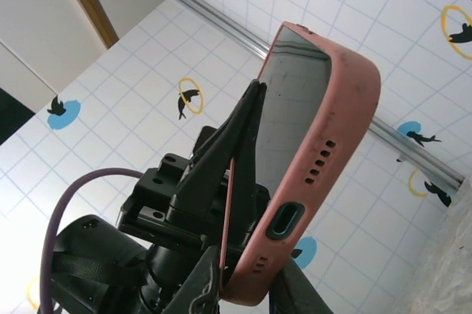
**Question:** Do you see a pink phone case anywhere? Return a boolean.
**Answer:** true

**Question:** Required end-effector translation to the charging port at pixel (285, 219)?
**Answer:** right 0.8 cm / up 2.8 cm / back 1.4 cm

